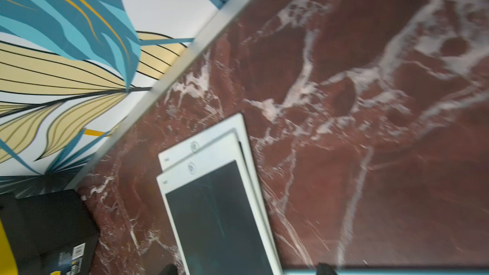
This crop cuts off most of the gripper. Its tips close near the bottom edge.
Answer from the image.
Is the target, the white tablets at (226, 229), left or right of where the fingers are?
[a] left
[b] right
[a] left
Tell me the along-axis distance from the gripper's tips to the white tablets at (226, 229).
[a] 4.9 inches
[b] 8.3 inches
[a] 4.9 inches
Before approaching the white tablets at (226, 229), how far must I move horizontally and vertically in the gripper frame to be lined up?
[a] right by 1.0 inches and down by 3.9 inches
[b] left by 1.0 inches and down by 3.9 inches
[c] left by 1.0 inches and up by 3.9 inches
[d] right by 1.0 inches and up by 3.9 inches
[b] left by 1.0 inches and down by 3.9 inches
